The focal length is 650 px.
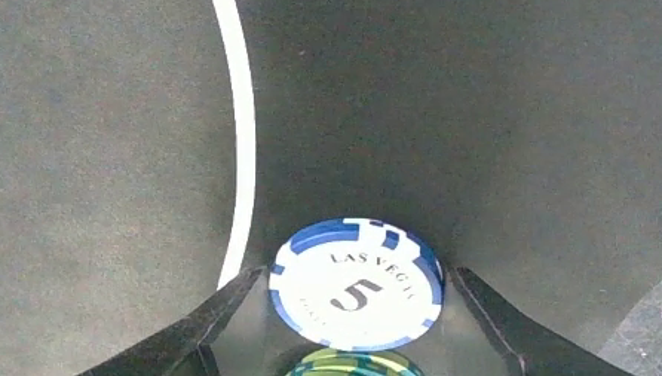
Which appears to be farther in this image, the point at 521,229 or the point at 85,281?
the point at 85,281

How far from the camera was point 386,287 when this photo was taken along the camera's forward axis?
14.5 centimetres

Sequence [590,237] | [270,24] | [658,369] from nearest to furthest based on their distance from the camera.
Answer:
[270,24]
[590,237]
[658,369]

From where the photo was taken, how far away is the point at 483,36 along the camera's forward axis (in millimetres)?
116

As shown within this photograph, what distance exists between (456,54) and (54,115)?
0.277 feet

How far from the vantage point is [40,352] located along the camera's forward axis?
193 millimetres

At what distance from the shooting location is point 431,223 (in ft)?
0.47

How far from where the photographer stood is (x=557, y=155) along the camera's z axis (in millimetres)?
129

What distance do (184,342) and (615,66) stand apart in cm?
8.9

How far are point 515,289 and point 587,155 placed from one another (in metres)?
0.04

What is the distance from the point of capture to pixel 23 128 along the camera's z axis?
0.465 ft

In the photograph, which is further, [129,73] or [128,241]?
[128,241]

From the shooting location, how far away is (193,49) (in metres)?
0.12

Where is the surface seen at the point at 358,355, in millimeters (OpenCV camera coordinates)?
(8, 45, 173)

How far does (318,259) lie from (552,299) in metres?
0.06

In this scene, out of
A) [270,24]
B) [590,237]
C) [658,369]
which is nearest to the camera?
[270,24]

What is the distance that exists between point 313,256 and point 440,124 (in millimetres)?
41

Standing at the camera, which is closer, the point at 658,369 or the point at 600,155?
the point at 600,155

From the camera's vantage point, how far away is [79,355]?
192 millimetres

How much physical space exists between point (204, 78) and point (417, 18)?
0.04 meters

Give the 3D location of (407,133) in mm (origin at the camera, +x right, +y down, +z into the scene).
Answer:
(16, -11, 130)

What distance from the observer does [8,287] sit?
0.18 metres

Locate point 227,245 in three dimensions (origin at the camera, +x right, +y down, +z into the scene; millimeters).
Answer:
(-25, 14, 157)
